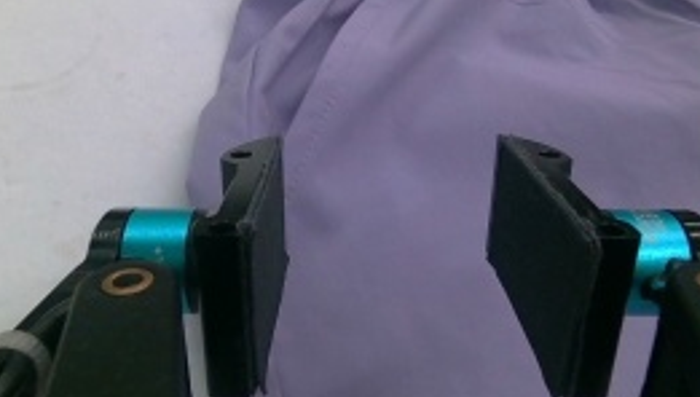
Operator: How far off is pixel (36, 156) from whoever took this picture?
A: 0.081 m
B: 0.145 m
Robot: B: 0.145 m
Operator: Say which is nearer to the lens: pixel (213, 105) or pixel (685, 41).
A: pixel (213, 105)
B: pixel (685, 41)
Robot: A: pixel (213, 105)
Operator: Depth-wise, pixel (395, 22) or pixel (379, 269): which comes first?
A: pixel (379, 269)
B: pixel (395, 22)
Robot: A: pixel (379, 269)
